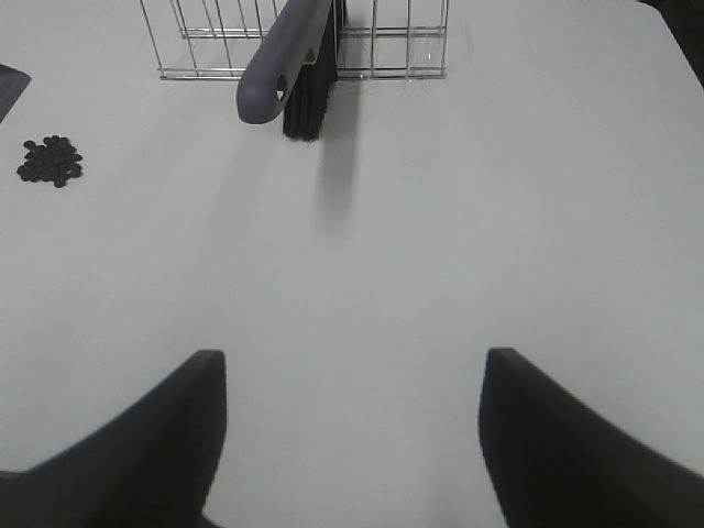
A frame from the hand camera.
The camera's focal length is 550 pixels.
Operator: Give me the direct distance from the spot at 244,307 to the spot at 239,407. Use millimeters. Leave out the unit.
Robot: 76
Operator: Can you measure the spot at 78,22 to the spot at 315,382 in millimeters? Leave out the unit.
Robot: 550
Operator: Is the spot at 244,307 less than 200 mm away from where the picture was taken? Answer yes or no.
Robot: No
Operator: Tell me the distance from the viewpoint to the spot at 315,382. Use millimeters. Leave out the unit.
Robot: 368
Operator: how far away is the spot at 57,321 from the camera in this shot
Use millimeters. Leave out the unit.
Robot: 402
